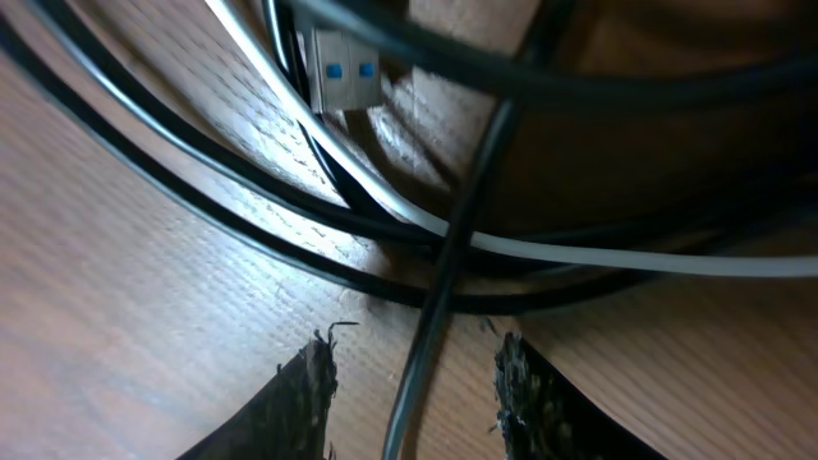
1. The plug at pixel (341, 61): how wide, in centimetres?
Roughly 1.4 centimetres
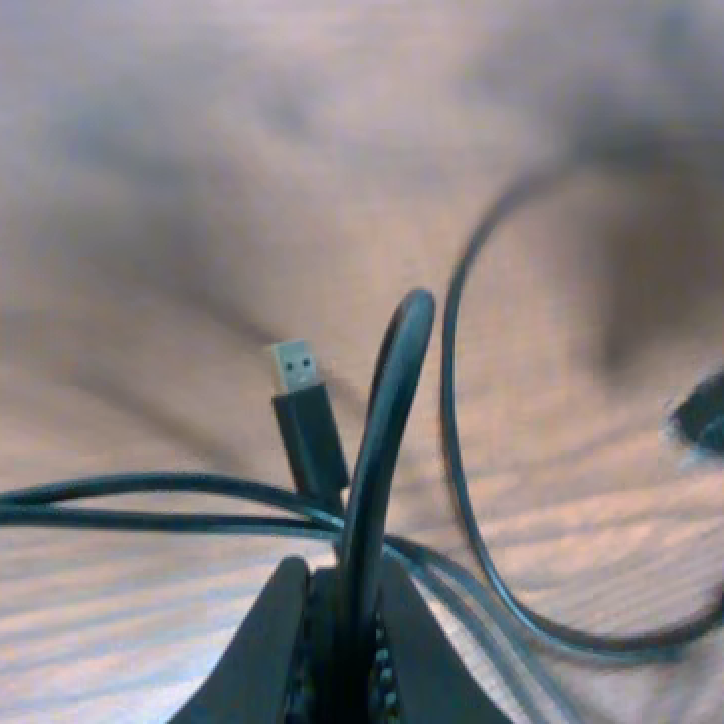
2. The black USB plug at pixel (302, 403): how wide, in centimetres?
Roughly 2.3 centimetres
